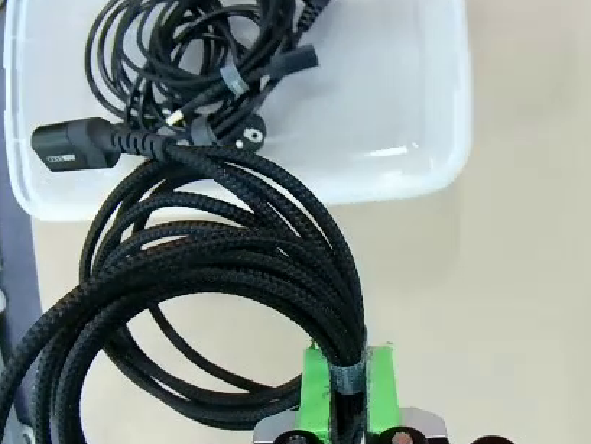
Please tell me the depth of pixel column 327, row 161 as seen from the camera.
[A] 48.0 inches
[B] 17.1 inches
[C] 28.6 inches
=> [B] 17.1 inches
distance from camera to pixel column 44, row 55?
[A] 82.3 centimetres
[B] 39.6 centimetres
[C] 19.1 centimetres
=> [B] 39.6 centimetres
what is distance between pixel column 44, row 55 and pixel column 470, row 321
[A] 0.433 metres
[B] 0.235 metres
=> [A] 0.433 metres
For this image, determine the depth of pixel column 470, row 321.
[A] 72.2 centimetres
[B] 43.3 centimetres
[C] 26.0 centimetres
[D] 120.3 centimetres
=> [B] 43.3 centimetres
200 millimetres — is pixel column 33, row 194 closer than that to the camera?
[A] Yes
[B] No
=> [B] No
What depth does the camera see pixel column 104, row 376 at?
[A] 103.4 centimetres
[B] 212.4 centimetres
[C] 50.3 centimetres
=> [C] 50.3 centimetres
